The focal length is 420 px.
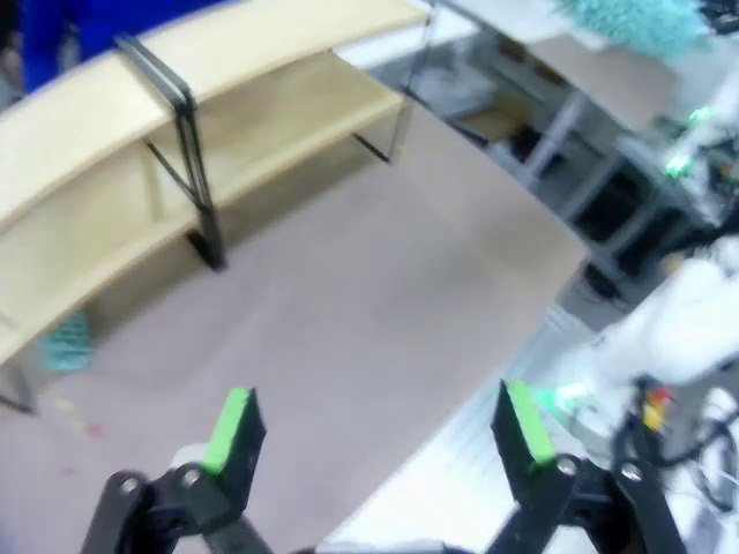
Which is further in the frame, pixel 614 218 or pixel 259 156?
pixel 614 218

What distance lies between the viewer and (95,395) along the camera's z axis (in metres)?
0.53

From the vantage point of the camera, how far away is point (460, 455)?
81.2 cm

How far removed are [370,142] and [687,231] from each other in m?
1.55

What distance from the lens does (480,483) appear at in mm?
780

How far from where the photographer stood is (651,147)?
4.553 ft

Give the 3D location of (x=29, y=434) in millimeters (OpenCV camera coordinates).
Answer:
(-534, 237, 471)

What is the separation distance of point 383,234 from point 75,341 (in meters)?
0.56

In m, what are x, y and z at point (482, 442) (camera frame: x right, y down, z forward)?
(0.239, 0.339, 0.829)

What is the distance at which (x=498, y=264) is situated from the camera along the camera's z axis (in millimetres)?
769

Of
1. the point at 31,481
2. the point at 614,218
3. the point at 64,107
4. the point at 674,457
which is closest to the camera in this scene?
the point at 64,107

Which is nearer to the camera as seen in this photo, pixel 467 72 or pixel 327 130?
pixel 327 130

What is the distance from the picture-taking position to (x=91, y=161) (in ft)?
1.08

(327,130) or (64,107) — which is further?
(327,130)

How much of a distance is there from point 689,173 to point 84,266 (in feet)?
6.17

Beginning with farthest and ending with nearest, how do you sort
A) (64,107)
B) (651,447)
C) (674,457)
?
1. (651,447)
2. (674,457)
3. (64,107)

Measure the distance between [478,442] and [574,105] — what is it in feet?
4.75

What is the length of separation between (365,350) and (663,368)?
45.6cm

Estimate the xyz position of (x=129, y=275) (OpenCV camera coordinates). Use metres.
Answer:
(-0.408, -0.014, 0.635)

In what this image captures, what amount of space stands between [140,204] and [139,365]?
24.3 centimetres

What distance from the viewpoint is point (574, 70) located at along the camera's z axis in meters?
1.37

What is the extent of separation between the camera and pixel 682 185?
129.5cm

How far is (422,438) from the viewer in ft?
1.96
